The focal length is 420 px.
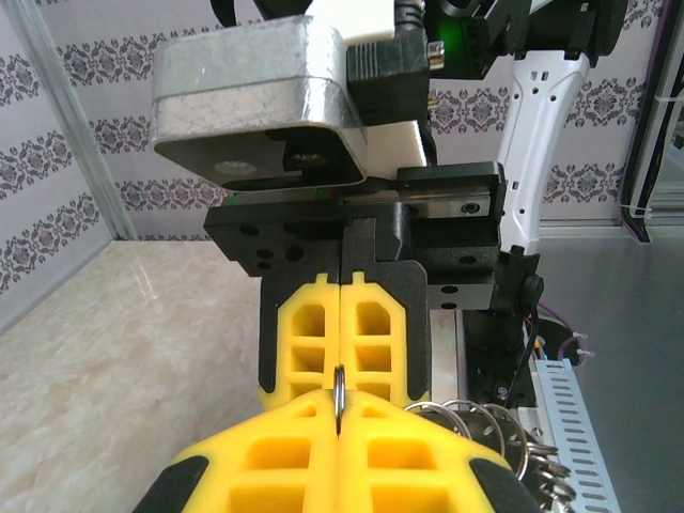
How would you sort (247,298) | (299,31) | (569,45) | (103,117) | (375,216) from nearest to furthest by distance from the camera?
(299,31) < (375,216) < (569,45) < (247,298) < (103,117)

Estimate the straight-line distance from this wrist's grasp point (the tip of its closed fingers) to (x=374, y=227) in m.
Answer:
0.061

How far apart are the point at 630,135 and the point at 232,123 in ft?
2.473

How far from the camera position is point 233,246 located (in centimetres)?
15.6

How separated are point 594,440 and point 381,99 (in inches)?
17.70

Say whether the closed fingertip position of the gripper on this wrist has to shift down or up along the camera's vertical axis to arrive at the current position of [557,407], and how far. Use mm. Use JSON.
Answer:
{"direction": "down", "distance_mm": 122}

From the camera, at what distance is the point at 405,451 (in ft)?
0.239

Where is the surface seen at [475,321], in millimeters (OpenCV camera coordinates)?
(166, 72, 497)

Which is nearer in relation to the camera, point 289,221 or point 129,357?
point 289,221

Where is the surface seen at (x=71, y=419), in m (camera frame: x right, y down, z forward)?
(-0.324, 0.196, 0.510)

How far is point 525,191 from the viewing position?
0.412m

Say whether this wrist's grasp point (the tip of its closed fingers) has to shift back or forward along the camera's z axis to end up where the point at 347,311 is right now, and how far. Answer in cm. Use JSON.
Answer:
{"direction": "forward", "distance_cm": 3.4}

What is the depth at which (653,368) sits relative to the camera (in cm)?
47.2

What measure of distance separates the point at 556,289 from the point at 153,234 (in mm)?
824

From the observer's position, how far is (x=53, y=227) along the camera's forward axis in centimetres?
80.8

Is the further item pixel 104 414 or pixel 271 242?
pixel 104 414

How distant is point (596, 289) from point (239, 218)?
0.605m

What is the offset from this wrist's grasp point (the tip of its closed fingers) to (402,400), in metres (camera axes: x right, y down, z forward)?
(0.018, 0.005, 0.025)

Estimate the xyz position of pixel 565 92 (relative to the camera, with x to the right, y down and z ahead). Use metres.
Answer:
(0.213, -0.154, 0.383)

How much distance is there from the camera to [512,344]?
487 mm

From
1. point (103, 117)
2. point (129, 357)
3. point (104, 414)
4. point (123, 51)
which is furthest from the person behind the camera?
point (103, 117)

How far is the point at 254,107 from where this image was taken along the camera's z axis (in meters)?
0.084

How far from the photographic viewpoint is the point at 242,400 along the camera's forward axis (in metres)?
0.504

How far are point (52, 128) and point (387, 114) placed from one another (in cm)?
91.8

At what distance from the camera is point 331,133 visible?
8.9 centimetres

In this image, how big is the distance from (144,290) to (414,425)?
0.742 meters

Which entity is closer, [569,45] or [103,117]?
[569,45]
